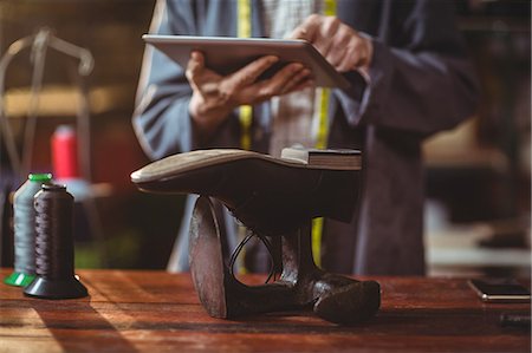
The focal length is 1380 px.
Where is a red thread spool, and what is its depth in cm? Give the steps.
Location: (65, 152)
Edges: (64, 125), (65, 178)
Size in pixels = √((65 − 64)² + (178 − 125)²) = 53 px
Actual size ≈ 10.2 cm
Depth = focal length × actual size / size in pixels = 1380 × 10.2 / 53 = 265.6 cm
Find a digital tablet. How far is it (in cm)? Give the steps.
Location: (246, 53)
Edges: (142, 37), (348, 82)
Size in pixels = √((348 − 142)² + (82 − 37)²) = 211 px
Actual size ≈ 23.5 cm
Depth = focal length × actual size / size in pixels = 1380 × 23.5 / 211 = 153.7 cm
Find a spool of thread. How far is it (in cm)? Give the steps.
Location: (54, 246)
Edges: (52, 184), (56, 298)
Size in pixels = √((56 − 52)² + (298 − 184)²) = 114 px
Actual size ≈ 11.8 cm
Depth = focal length × actual size / size in pixels = 1380 × 11.8 / 114 = 142.8 cm
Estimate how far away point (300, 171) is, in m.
1.362
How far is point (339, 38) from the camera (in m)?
1.626
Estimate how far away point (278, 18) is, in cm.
180.2
